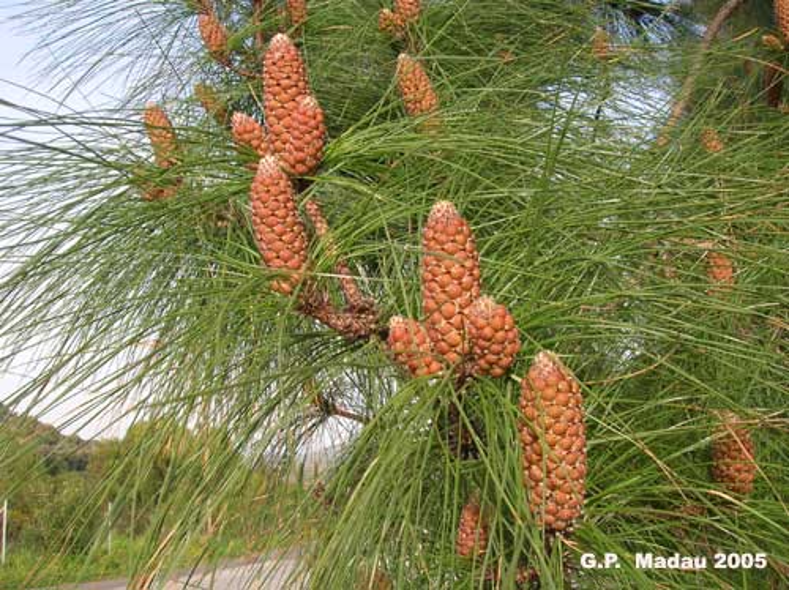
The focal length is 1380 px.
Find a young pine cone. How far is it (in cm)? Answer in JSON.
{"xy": [553, 442], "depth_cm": 74.8}
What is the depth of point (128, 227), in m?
0.939
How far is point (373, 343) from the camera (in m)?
0.858
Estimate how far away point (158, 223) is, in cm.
95.3
